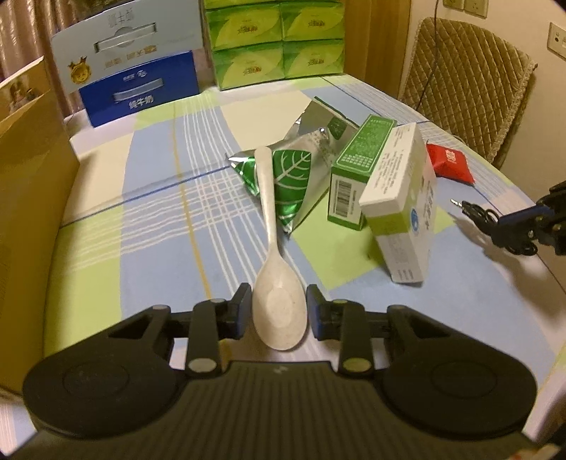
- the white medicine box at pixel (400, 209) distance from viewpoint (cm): 13
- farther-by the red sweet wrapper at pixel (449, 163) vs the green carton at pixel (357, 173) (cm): 7
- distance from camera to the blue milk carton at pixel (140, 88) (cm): 37
